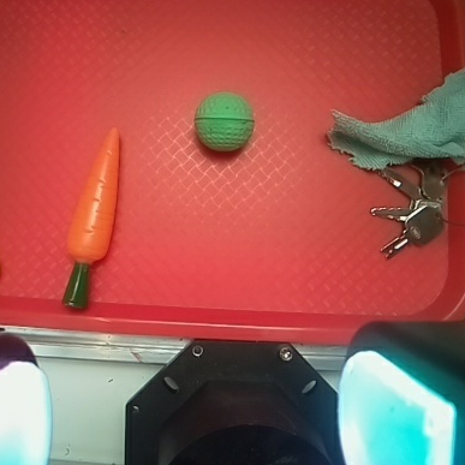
Looking at the green ball, how wide is it? A rough figure will do. Reply in plain English. It's about 4 centimeters across.
From where this photo was taken, how far away is the green ball? A rough figure will do. Reply in plain English. The depth is 28 centimeters.
Camera distance of the rag? A rough figure will do. Reply in plain English. 28 centimeters or so.
Depth to the red tray, please. A rough figure will do. Reply in plain English. Close to 28 centimeters.
Where along the depth axis is the toy carrot, counting from the camera? A rough figure will do. Reply in plain English. Somewhere near 28 centimeters.
